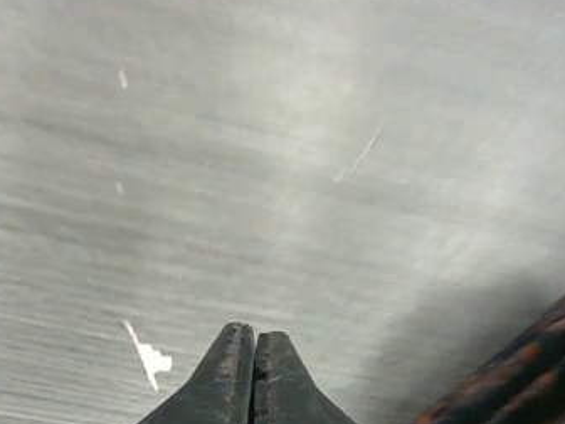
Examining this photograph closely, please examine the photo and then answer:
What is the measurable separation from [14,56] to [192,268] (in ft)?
0.255

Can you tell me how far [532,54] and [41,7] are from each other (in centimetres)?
14.2

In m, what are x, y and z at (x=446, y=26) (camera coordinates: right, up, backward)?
(0.047, 0.053, -0.216)

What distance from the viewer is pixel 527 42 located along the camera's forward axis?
21.9cm

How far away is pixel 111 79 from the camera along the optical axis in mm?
206

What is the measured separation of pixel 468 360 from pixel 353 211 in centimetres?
6.2

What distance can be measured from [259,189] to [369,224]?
1.37 inches

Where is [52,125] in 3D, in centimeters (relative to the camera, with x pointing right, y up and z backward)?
(-6.5, 2.4, -20.6)

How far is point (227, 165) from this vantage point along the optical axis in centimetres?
21.3

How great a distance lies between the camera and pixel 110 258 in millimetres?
213

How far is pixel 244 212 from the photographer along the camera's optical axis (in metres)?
0.216

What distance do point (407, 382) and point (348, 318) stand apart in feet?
0.096

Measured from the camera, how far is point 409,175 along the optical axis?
0.723ft

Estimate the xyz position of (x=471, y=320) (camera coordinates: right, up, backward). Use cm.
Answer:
(6.0, -3.4, -22.9)

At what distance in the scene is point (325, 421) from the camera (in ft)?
0.312

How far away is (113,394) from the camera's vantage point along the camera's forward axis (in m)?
0.218

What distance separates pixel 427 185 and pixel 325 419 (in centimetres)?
13.6

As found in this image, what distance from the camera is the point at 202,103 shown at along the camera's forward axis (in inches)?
8.28
